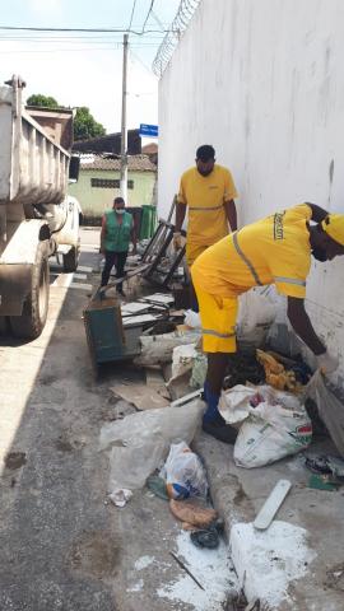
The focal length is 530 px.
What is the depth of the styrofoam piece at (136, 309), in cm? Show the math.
Endpoints: (121, 310), (149, 304)
Actual size ≈ 32.0 cm
Size in pixels = sqrt((149 - 121)^2 + (310 - 304)^2) = 29 px
Distance from the camera = focal length * actual size / size in pixels = 530 * 32.0 / 29 = 584.8 cm
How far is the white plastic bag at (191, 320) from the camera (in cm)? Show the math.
Endpoints: (191, 309), (191, 329)
Actual size ≈ 17.5 cm
Size in pixels = 329 - 309 = 20 px
Distance from the camera = focal length * actual size / size in pixels = 530 * 17.5 / 20 = 463.8 cm
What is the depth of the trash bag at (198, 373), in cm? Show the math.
Endpoints: (202, 353), (195, 389)
Actual size ≈ 25.7 cm
Size in pixels = sqrt((202 - 195)^2 + (389 - 353)^2) = 37 px
Distance from the camera = focal length * actual size / size in pixels = 530 * 25.7 / 37 = 368.1 cm
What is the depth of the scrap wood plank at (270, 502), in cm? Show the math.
Endpoints: (287, 479), (258, 530)
Actual size ≈ 27.4 cm
Size in pixels = sqrt((287 - 258)^2 + (530 - 479)^2) = 59 px
Distance from the camera = focal length * actual size / size in pixels = 530 * 27.4 / 59 = 246.1 cm
